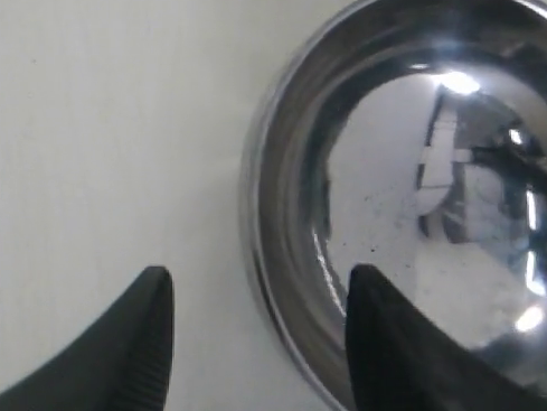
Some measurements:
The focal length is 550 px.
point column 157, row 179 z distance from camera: 19.5 centimeters
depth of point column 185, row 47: 20.0 centimeters
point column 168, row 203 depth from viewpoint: 19.6 centimeters
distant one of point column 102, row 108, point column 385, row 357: point column 102, row 108
